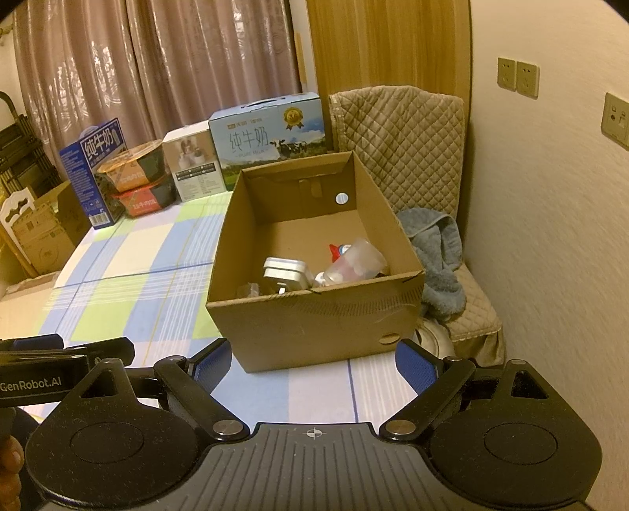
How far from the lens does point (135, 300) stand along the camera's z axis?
1.585 ft

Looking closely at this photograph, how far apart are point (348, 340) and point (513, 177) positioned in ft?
2.367

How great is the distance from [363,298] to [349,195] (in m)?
0.343

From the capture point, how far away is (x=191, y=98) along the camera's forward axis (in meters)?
1.362

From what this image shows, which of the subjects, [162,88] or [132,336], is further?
[162,88]

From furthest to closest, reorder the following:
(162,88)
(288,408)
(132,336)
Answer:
(162,88) > (132,336) > (288,408)

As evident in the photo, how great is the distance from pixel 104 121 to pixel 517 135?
2.069m

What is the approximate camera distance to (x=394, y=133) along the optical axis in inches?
30.31

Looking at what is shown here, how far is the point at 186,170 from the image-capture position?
67.7cm

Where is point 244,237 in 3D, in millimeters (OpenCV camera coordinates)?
(-115, -57, 471)

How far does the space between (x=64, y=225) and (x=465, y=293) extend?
5.542ft

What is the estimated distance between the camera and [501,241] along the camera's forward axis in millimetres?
792

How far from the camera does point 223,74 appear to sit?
128.5 centimetres

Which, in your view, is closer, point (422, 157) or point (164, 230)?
point (164, 230)

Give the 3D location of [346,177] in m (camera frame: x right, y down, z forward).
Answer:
(0.061, -0.180, 0.541)

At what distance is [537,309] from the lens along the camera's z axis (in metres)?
0.646

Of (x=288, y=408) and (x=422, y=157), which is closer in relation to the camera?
(x=288, y=408)

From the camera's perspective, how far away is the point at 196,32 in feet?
3.592

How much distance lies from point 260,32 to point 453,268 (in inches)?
58.86

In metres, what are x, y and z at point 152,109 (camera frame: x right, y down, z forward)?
(-0.908, -0.907, 1.276)

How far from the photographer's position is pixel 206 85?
4.332 ft

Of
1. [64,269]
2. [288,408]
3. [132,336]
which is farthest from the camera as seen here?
[64,269]

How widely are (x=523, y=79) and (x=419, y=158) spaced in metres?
0.419
